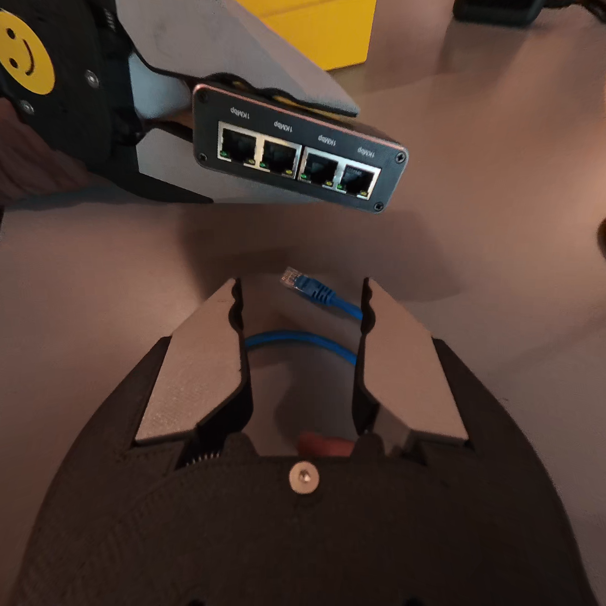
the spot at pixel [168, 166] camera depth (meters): 0.13
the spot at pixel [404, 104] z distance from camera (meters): 0.23
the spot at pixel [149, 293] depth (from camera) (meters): 0.19
